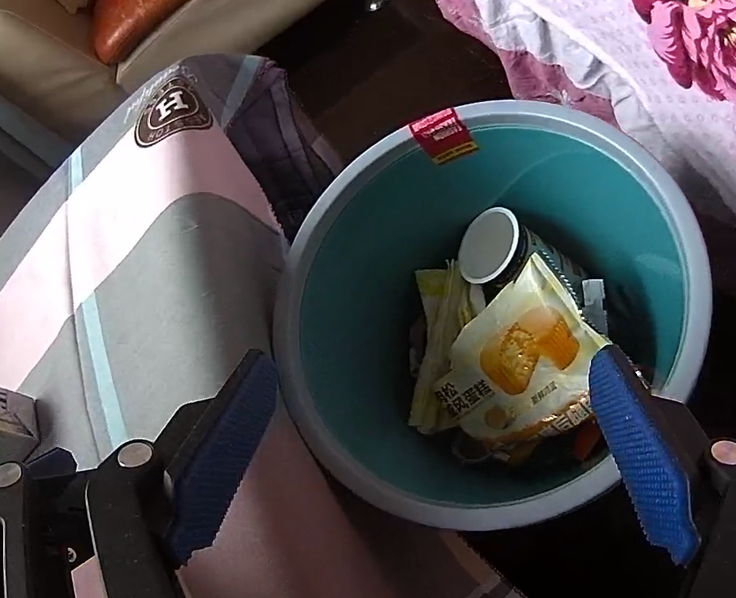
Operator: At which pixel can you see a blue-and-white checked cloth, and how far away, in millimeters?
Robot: blue-and-white checked cloth not visible
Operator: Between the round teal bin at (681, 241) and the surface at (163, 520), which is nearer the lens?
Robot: the surface at (163, 520)
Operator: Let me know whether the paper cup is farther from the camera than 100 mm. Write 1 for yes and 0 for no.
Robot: 1
